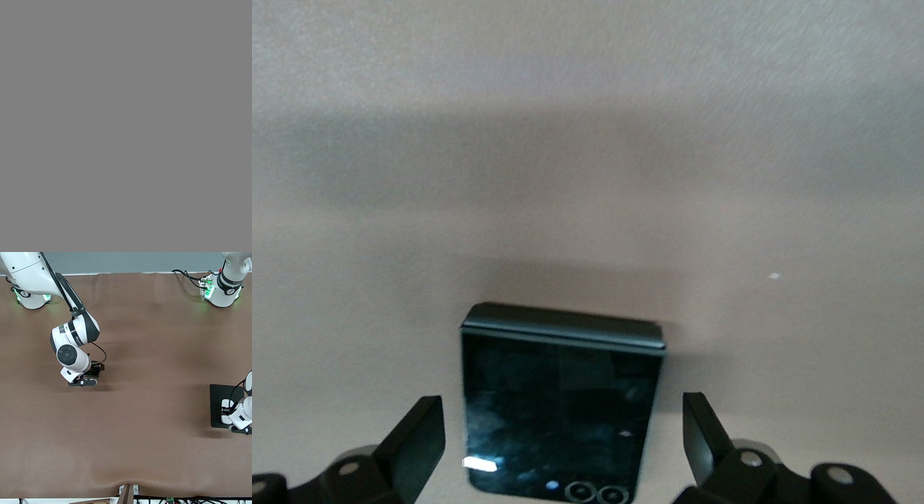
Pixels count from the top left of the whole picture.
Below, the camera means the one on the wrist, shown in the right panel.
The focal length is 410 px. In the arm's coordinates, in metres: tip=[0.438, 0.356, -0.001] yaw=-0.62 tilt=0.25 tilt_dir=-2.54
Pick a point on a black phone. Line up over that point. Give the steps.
Black phone: pixel (562, 362)
Going straight down, the gripper lands at: (563, 400)
Offset right in the picture ~ 0.002 m
Offset up in the picture ~ 0.027 m
Picture right, in the arm's axes = (cos(yaw), sin(yaw)) = (cos(-0.62), sin(-0.62)) = (0.814, -0.581)
Picture up, in the arm's axes = (-sin(yaw), cos(yaw)) = (0.581, 0.814)
Move = offset right * picture right + offset up * picture up = 0.002 * (0.814, -0.581) + 0.027 * (0.581, 0.814) = (0.017, 0.021) m
Target = tip + move = (0.438, 0.356) + (0.017, 0.021) = (0.455, 0.377) m
Length of the move = sqrt(0.017**2 + 0.021**2) = 0.027 m
Lined up before the move (within 0.02 m)? 0.027 >= 0.02, so no
